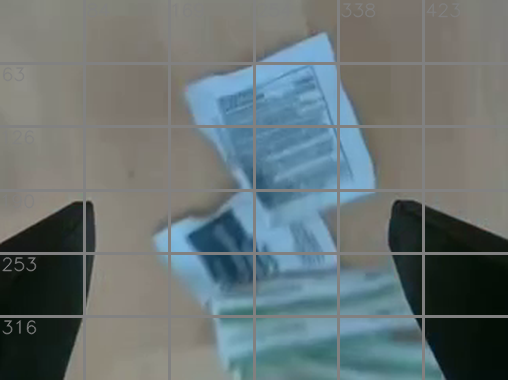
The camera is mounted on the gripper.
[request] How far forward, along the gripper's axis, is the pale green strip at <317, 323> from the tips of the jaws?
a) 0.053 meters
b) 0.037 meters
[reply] a) 0.053 meters
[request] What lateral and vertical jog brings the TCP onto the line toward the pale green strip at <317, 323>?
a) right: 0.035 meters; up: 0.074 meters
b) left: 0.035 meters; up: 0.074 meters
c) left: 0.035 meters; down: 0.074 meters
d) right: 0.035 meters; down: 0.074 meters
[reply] d) right: 0.035 meters; down: 0.074 meters
